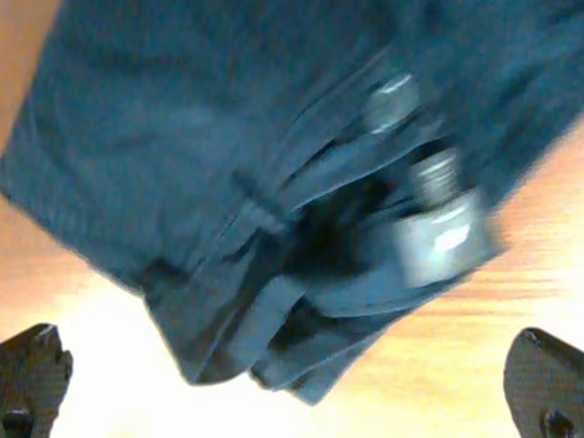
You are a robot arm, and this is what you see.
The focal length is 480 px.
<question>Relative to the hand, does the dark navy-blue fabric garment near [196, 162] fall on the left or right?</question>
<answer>left</answer>
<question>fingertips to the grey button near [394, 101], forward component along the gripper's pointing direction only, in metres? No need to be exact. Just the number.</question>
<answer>0.16</answer>
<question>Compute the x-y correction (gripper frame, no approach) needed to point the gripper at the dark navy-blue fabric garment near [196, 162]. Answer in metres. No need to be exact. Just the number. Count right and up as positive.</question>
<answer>[-0.05, -0.04]</answer>
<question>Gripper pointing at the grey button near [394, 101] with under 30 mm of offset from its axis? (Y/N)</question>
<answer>N</answer>
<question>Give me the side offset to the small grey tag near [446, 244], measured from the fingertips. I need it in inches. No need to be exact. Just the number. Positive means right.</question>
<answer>3</answer>
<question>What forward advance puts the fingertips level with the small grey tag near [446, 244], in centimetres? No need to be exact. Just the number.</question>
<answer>13</answer>
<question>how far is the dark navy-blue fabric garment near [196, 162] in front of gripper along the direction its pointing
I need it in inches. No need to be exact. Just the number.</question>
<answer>8</answer>
